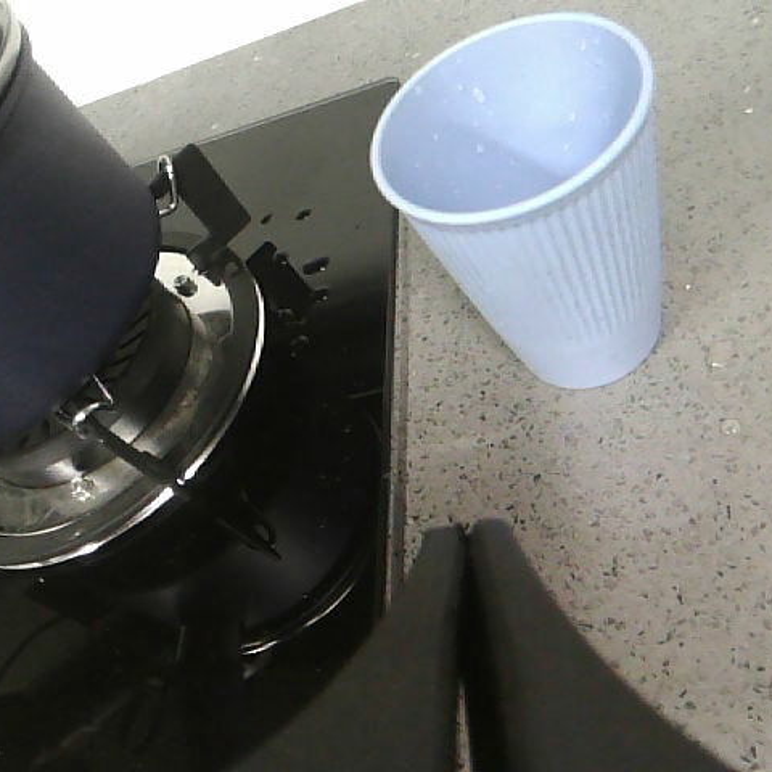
[request] Looking at this frame, should the TCP go left to align with the pale blue ribbed cup at (x=544, y=209)?
[reply] No.
[request] to point at the pot at (x=34, y=243) how must the gripper move in left right and up down
Report lengths in inches.
[reply] Left: 5.4 in, up: 0.8 in.
[request] Would a 10 in advance of the TCP along its approach vector fall short of the pot at (x=34, y=243)?
[reply] No.
